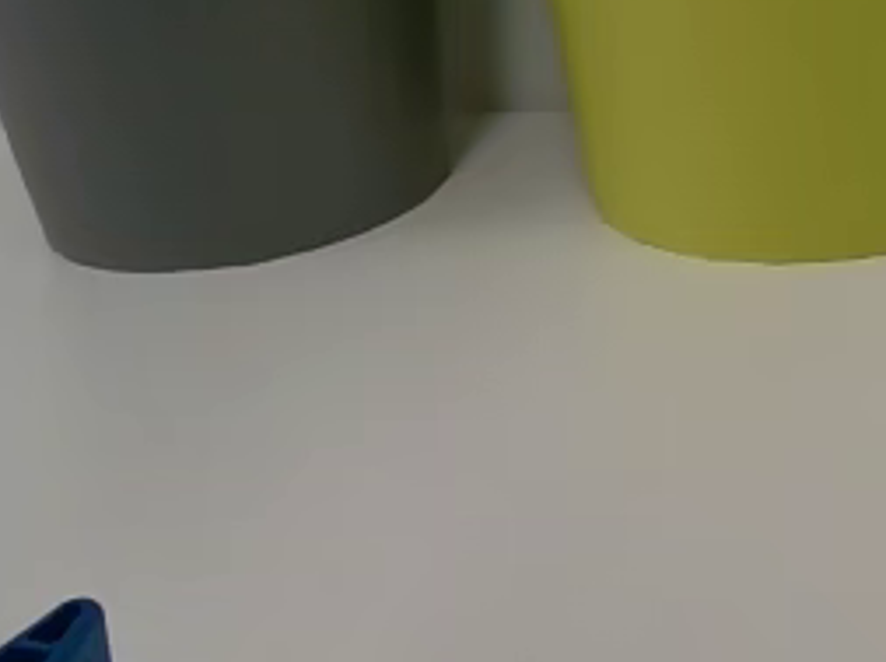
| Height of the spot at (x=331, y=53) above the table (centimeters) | 6.8 |
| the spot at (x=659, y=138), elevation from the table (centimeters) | 4.0 |
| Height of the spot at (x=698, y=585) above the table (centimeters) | 0.0 |
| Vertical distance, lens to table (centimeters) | 17.8 |
